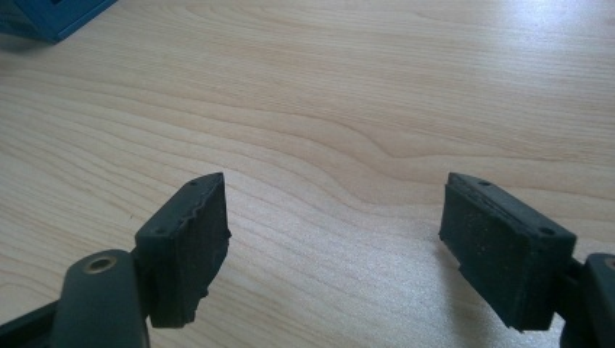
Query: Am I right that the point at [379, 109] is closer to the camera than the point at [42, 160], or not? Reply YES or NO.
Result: YES
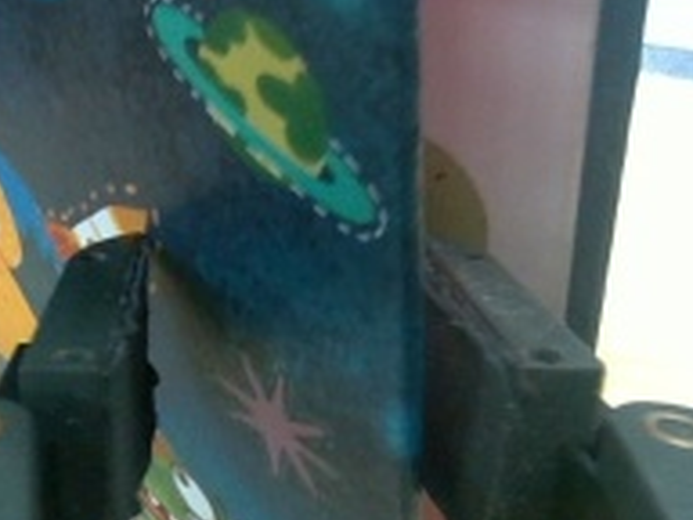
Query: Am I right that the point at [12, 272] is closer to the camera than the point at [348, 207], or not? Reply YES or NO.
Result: NO
